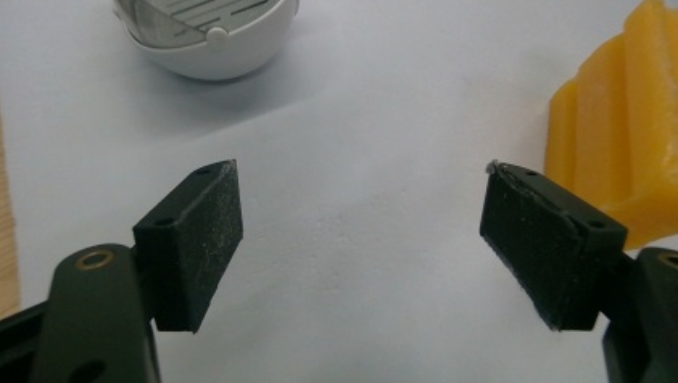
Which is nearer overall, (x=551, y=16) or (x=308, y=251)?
(x=308, y=251)

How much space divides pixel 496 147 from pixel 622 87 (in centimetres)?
6.1

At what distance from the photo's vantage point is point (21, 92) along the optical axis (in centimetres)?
18.6

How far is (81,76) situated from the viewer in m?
0.195

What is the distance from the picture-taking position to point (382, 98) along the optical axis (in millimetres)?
207

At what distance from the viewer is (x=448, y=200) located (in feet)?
0.588

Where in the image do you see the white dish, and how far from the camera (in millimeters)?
[210,36], 151 millimeters

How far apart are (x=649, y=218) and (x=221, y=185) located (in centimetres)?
15.0

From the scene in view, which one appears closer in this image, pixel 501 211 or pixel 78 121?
pixel 501 211

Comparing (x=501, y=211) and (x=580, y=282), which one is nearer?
(x=580, y=282)

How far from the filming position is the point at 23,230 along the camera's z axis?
6.00 inches

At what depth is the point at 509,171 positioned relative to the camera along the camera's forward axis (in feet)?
0.310

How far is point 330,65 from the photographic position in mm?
216

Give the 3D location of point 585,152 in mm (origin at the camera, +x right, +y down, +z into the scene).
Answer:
(114, -18, 161)

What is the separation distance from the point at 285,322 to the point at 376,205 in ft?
0.226

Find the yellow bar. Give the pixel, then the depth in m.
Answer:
(624, 135), 0.140 m

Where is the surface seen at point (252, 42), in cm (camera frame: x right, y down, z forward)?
(-4.1, -7.1, 16.4)

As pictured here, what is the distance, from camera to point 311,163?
18.2cm

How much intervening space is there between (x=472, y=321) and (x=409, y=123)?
4.29 inches
